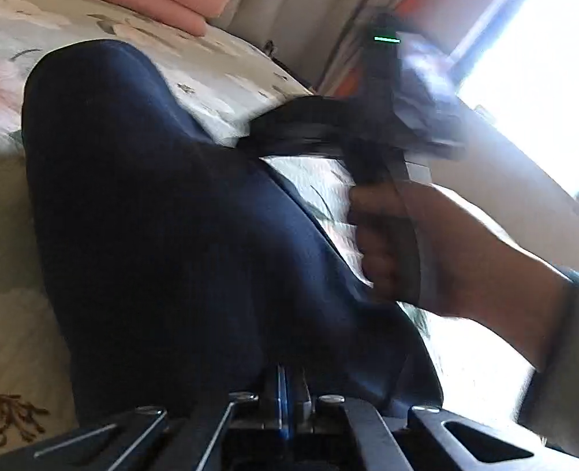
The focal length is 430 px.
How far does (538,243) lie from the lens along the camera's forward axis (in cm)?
168.5

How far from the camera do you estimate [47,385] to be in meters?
0.136

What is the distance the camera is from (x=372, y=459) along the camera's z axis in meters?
0.069

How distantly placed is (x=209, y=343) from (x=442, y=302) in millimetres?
156

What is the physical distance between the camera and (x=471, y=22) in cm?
176.9

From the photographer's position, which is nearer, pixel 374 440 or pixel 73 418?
pixel 374 440

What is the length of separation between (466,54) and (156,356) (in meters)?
2.218

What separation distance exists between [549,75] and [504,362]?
1800 mm

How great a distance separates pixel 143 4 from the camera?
1.082 meters

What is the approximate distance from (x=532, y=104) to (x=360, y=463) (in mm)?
2169

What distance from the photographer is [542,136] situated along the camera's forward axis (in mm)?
1742

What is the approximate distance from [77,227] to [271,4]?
2137 millimetres

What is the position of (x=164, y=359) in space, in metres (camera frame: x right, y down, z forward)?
(-0.043, 0.042, 0.137)

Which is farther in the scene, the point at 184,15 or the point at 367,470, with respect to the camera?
the point at 184,15

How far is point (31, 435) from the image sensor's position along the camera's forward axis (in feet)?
0.383

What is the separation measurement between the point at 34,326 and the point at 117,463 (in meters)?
0.114

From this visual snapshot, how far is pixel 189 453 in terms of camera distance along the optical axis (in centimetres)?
7.2

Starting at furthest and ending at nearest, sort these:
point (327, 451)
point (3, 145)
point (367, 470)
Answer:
point (3, 145) > point (327, 451) > point (367, 470)

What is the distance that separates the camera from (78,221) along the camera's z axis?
154mm

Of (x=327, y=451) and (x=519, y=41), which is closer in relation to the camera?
(x=327, y=451)

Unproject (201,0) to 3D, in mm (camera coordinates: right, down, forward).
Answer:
(-275, -757, 1202)

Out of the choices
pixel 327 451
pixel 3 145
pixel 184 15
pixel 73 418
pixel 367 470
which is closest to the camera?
pixel 367 470

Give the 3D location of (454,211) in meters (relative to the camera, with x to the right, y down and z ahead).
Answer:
(0.096, -0.015, 0.237)
